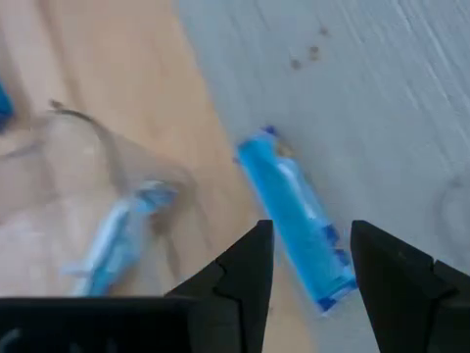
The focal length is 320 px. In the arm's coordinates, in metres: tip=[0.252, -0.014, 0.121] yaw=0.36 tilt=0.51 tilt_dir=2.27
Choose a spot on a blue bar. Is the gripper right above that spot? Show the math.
Blue bar: at (296, 212)
Spot straight below the gripper: (327, 223)
Offset right in the picture ≈ -0.022 m
Offset up in the picture ≈ 0.007 m
Picture right, in the arm's axes = (cos(yaw), sin(yaw)) = (cos(0.36), sin(0.36)) = (0.936, 0.352)
Picture up, in the arm's axes = (-sin(yaw), cos(yaw)) = (-0.352, 0.936)
Move = offset right · picture right + offset up · picture up = -0.022 · (0.936, 0.352) + 0.007 · (-0.352, 0.936) = (-0.023, -0.001) m
New position = tip + move = (0.252, -0.014) + (-0.023, -0.001) = (0.229, -0.015) m
Length of the move = √((-0.023)² + (-0.001)²) = 0.023 m
Lined up (within 0.02 m)? 0.023 ≥ 0.02, so no
